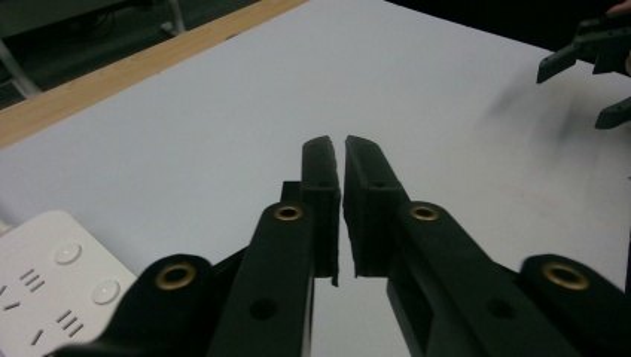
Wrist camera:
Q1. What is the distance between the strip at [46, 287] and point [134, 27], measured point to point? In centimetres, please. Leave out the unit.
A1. 207

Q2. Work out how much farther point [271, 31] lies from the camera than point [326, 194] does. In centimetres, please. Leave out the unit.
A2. 41

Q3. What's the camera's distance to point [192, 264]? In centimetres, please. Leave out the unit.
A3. 6

